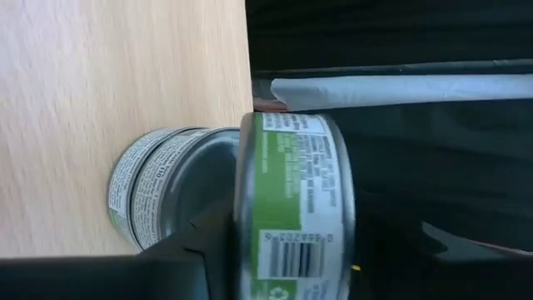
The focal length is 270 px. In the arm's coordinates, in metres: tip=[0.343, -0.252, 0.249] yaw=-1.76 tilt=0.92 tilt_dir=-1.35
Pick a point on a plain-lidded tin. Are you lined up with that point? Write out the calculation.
Plain-lidded tin: pixel (295, 198)
Where the gripper would land if lowered straight down: (157, 176)
Error right in the image ~ -0.024 m (measured in the arm's xy plane; from this camera angle, the point appears right of the landing spot)
Error up in the image ~ 0.005 m (measured in the arm's xy plane; from this camera angle, the point appears below the landing spot)
Image right, in the arm's axes = (cos(yaw), sin(yaw)) = (cos(-1.76), sin(-1.76)) = (-0.188, -0.982)
Image up, in the arm's axes = (-sin(yaw), cos(yaw)) = (0.982, -0.188)
Move = error right * image right + error up * image up = -0.024 * (-0.188, -0.982) + 0.005 * (0.982, -0.188) = (0.009, 0.023) m
Target = tip + move = (0.343, -0.252) + (0.009, 0.023) = (0.352, -0.229) m
Length of the move = sqrt(0.009**2 + 0.023**2) = 0.025 m
Lined up (within 0.02 m)? 0.025 >= 0.02, so no
